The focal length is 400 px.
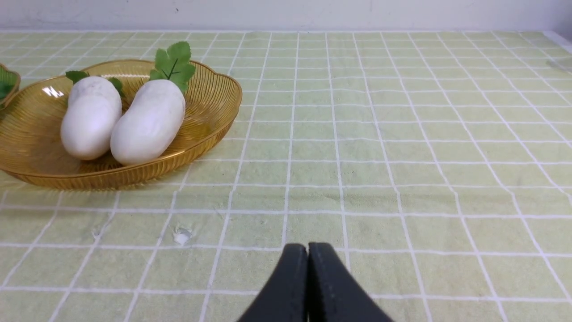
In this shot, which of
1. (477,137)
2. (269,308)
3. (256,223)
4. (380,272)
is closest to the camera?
(269,308)

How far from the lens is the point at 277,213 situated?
33.7cm

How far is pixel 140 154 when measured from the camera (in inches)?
14.09

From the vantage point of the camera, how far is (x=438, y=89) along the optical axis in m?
0.527

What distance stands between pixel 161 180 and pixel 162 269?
4.23 inches

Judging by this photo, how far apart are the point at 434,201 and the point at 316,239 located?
0.368 ft

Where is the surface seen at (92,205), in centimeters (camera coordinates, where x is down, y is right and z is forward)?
(3.1, -17.2, 34.7)

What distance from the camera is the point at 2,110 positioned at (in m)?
0.415

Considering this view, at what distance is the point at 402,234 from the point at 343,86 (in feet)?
0.909

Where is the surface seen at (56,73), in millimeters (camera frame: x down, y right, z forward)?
(-137, -343, 586)

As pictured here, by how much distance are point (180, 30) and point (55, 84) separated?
1.062 feet

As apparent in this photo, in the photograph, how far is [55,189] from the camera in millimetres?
356

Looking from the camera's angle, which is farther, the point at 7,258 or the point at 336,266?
the point at 7,258

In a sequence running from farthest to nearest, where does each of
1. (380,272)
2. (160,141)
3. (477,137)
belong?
(477,137), (160,141), (380,272)

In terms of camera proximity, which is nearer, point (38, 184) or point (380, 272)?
point (380, 272)

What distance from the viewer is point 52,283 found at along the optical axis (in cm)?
28.3

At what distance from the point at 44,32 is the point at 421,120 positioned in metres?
0.681

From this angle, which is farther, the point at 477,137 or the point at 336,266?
the point at 477,137

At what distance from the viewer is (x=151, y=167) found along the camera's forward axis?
33.8 centimetres

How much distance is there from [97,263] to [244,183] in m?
0.135

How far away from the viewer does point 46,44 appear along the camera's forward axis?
2.257 feet

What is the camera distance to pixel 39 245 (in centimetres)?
31.2

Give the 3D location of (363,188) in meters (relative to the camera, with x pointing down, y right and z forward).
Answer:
(0.018, 0.062, 0.364)
